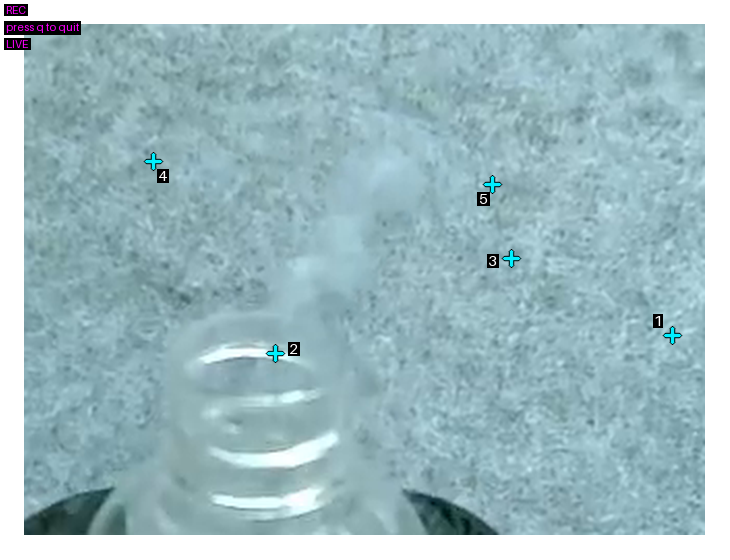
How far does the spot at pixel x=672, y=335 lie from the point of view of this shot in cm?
Roughly 21.1 cm from the viewpoint.
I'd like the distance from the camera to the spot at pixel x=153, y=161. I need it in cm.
I'd estimate 18.3 cm.
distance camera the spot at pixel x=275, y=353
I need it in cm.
18.3 cm, roughly.
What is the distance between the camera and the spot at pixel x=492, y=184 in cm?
Depth: 20.3 cm.
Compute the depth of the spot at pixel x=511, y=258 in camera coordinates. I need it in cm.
Maybe 20.2 cm.
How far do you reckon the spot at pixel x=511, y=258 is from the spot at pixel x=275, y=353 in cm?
5.5 cm
